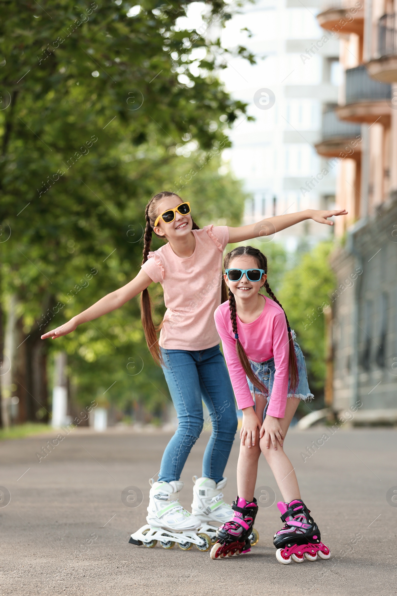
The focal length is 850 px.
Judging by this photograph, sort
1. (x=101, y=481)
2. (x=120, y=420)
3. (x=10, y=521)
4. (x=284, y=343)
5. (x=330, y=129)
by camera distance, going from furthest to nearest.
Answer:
1. (x=120, y=420)
2. (x=330, y=129)
3. (x=101, y=481)
4. (x=10, y=521)
5. (x=284, y=343)

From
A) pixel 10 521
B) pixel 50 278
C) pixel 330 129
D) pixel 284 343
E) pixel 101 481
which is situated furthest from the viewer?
pixel 330 129

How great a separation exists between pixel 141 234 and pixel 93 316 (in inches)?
450

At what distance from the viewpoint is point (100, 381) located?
3931 centimetres

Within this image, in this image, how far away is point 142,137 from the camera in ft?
41.3

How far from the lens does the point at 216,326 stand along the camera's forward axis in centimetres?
431

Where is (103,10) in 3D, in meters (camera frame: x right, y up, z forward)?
(-1.17, 3.53, 10.43)

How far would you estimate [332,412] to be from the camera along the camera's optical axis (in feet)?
85.9

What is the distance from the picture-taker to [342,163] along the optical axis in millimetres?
32156

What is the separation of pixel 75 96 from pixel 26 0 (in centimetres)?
263

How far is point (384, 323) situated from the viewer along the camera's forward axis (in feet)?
74.9

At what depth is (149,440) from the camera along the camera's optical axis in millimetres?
16609

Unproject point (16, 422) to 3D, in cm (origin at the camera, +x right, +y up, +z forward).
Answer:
(-530, -360, 2459)

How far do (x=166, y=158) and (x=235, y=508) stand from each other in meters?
19.6

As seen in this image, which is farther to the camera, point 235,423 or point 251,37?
point 251,37

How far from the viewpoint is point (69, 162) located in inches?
580

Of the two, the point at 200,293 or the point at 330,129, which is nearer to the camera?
the point at 200,293

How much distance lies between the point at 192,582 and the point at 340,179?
3030cm

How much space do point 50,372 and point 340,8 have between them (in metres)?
22.4

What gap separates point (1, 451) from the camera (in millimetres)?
12289

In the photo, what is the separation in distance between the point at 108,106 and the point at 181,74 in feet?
4.11

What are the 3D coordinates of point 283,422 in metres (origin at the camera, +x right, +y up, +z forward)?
(0.42, -0.61, 4.16)

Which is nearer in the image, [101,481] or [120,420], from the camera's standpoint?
[101,481]
